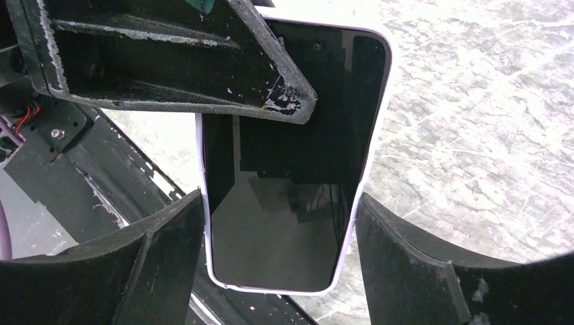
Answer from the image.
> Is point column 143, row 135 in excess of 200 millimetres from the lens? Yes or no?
Yes
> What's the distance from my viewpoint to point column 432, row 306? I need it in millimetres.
Around 65 millimetres
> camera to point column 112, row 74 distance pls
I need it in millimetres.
Around 97 millimetres
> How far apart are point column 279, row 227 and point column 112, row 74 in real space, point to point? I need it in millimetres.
Around 96 millimetres
